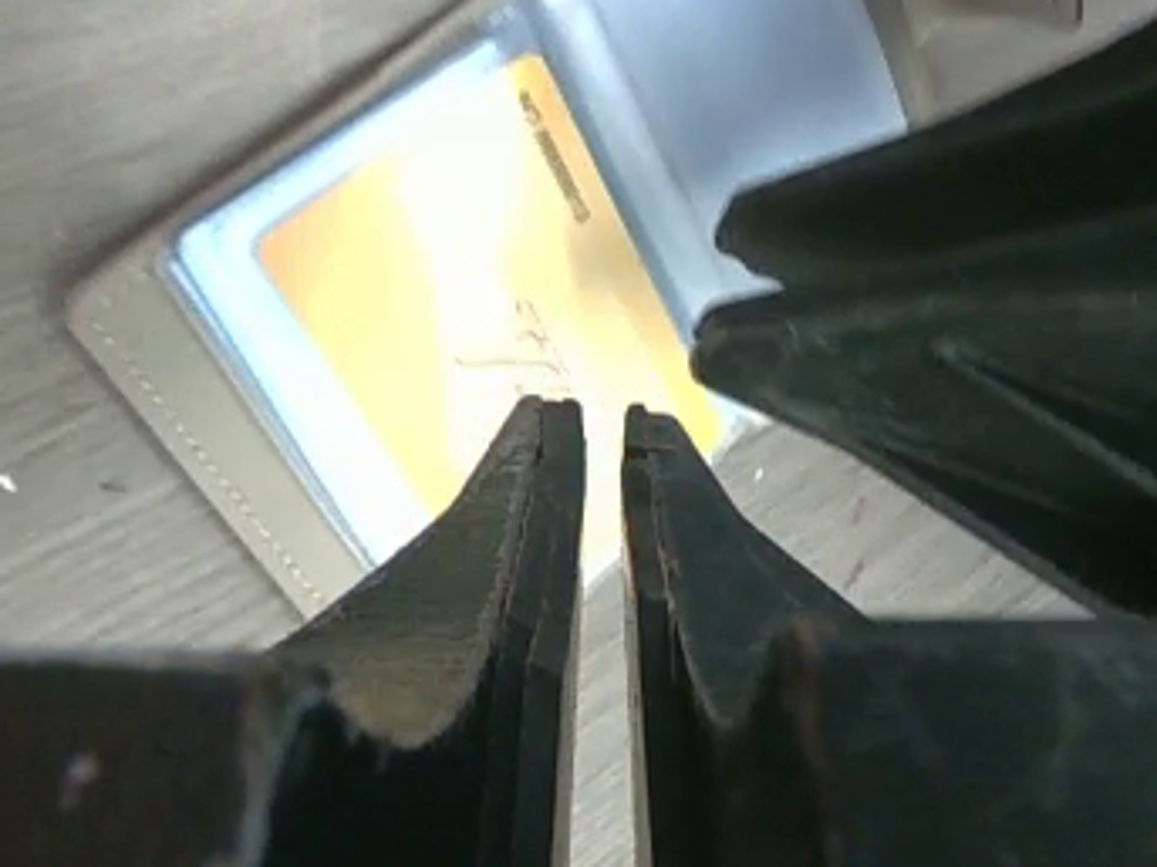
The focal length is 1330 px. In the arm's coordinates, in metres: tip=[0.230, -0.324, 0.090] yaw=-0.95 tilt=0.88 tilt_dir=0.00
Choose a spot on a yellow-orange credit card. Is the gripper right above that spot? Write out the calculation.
Yellow-orange credit card: pixel (463, 278)
Spot straight below the gripper: (334, 314)
Error right in the picture ≈ 0.023 m
Error up in the picture ≈ 0.003 m
Picture right, in the arm's axes = (cos(yaw), sin(yaw)) = (cos(-0.95), sin(-0.95)) = (0.582, -0.813)
Picture up, in the arm's axes = (-sin(yaw), cos(yaw)) = (0.813, 0.582)
Move = error right × picture right + error up × picture up = 0.023 × (0.582, -0.813) + 0.003 × (0.813, 0.582) = (0.016, -0.017) m
Goal = tip + move = (0.230, -0.324) + (0.016, -0.017) = (0.246, -0.341) m
Distance to move = √(0.016² + (-0.017)²) = 0.023 m
Lined up (within 0.02 m)? 0.023 ≥ 0.02, so no
